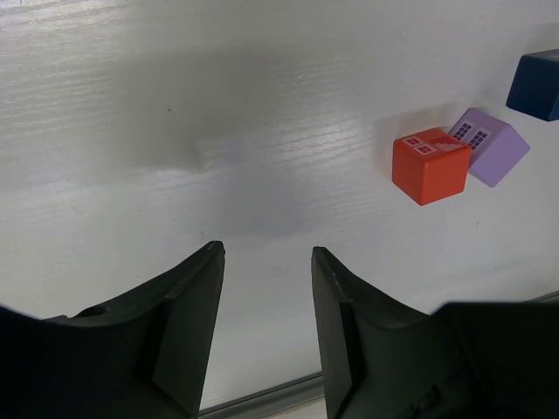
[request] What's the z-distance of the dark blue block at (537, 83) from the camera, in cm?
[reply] Looks like 18.7 cm.
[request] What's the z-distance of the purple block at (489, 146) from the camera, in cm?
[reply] Looks like 18.5 cm.
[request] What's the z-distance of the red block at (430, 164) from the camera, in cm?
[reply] Looks like 17.8 cm.
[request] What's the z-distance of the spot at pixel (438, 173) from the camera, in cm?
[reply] Looks like 18.3 cm.
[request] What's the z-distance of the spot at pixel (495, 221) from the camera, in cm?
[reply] Looks like 27.3 cm.
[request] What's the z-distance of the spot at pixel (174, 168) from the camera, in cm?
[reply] Looks like 16.8 cm.
